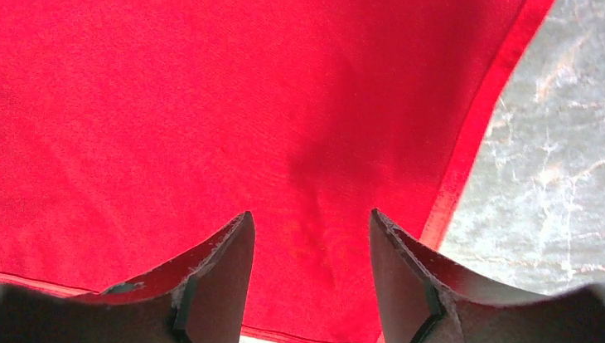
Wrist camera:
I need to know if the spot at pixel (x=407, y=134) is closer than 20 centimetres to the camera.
yes
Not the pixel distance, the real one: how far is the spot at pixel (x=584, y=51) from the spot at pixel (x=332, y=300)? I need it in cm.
About 16.8 centimetres.
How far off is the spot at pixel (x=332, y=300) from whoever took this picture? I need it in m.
Approximately 0.209 metres.
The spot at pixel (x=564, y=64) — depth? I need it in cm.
Its depth is about 13.1 centimetres.
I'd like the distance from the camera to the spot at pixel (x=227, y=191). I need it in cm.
Somewhere near 18.5 centimetres.
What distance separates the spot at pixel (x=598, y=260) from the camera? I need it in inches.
About 6.6 inches.
